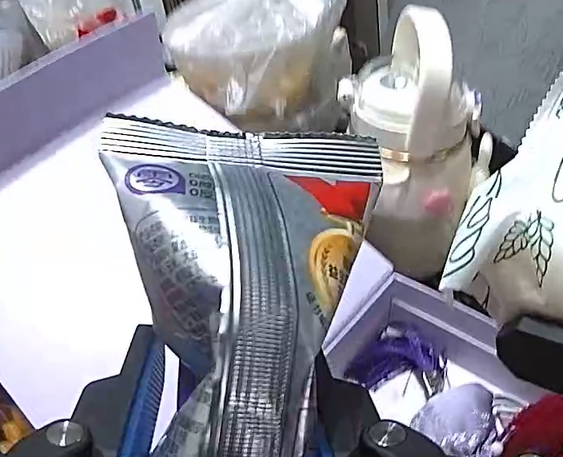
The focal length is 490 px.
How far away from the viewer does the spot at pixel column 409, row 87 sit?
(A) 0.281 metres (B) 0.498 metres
A
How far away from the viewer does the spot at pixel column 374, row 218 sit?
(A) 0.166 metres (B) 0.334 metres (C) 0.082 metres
B
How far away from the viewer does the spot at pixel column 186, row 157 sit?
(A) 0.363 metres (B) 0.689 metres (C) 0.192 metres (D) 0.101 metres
D
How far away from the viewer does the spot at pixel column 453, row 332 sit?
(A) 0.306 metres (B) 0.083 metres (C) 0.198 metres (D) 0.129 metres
A
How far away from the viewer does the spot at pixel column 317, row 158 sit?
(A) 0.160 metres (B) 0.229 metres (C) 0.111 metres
C
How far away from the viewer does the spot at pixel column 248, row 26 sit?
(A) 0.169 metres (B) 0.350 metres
B
